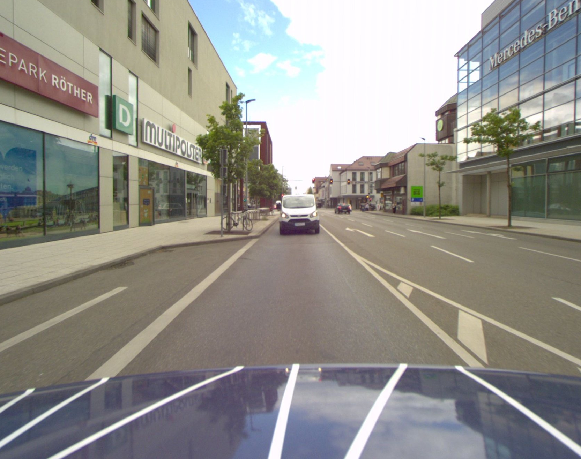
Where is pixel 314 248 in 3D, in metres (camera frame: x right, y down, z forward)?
(0.83, 0.63, 10.92)

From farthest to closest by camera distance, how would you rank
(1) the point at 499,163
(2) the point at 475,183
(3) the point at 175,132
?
1. (2) the point at 475,183
2. (1) the point at 499,163
3. (3) the point at 175,132

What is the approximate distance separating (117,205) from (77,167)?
292cm

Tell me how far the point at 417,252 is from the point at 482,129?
12.8 m

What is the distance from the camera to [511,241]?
1307cm

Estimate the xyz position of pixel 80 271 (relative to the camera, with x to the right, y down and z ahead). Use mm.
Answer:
(-4993, 980, 7775)

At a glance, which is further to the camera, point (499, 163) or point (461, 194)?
point (461, 194)

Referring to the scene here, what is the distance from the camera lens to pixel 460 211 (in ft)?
107

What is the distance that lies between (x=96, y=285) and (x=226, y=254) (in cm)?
413

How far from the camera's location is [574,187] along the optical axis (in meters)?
18.6

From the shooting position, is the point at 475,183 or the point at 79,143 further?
the point at 475,183

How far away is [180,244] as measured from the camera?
489 inches

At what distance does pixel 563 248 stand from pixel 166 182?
20.4m

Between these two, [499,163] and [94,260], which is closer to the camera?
[94,260]

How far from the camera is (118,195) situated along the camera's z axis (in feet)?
51.3

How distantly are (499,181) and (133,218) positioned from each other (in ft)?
99.1

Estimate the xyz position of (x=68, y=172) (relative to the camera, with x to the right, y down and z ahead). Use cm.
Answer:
(-815, -212, 1170)

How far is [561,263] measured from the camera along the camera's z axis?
28.2 ft

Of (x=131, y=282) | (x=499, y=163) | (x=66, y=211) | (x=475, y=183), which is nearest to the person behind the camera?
(x=131, y=282)

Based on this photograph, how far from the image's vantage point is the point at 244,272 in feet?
25.2

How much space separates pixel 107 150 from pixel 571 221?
84.3ft

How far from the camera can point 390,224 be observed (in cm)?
2235

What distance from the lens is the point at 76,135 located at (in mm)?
11843
